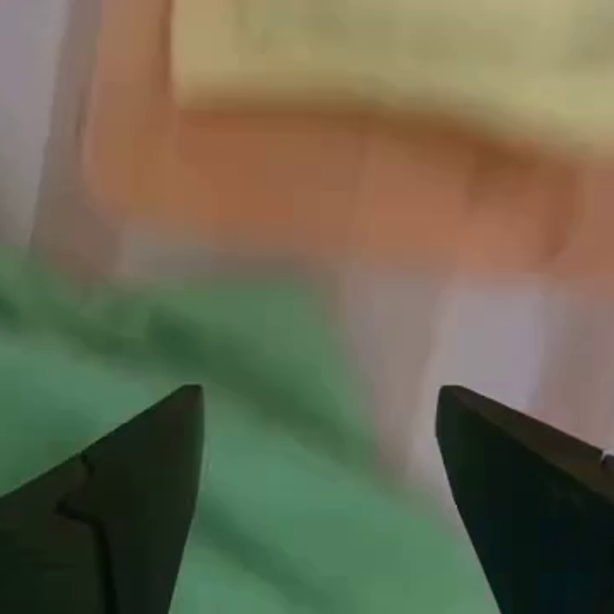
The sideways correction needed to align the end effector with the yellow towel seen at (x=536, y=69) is 3 inches right.
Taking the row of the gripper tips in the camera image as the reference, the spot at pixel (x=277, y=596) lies below it.
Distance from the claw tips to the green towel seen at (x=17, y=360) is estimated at 6 inches.
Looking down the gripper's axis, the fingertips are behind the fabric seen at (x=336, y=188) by 5 inches.
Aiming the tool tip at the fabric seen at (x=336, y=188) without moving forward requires 1 inch right and 1 inch up.
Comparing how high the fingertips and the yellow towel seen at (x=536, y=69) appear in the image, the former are lower.
